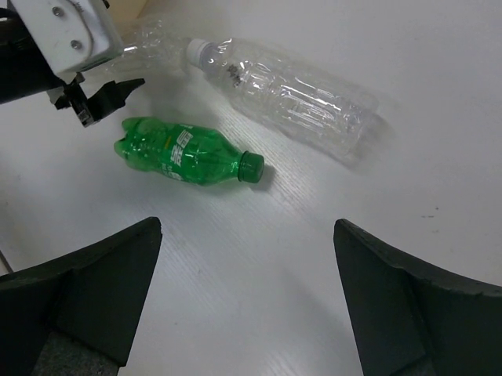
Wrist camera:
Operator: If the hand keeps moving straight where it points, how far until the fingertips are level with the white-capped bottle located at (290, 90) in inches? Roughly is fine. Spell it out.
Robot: nine inches
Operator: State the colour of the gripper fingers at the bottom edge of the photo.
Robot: The gripper fingers are black.
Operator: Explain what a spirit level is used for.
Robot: A spirit level is used to check whether a surface is perfectly horizontal or vertical.
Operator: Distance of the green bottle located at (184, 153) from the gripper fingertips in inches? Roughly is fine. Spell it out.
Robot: seven inches
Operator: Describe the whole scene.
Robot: A green plastic bottle and a clear plastic bottle with a white cap lie on their sides on a pale surface. Two dark gripper fingers reach in from the bottom corners, and a black and white mechanical part is visible at the upper left.
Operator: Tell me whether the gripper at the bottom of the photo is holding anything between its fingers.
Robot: No, it's empty.
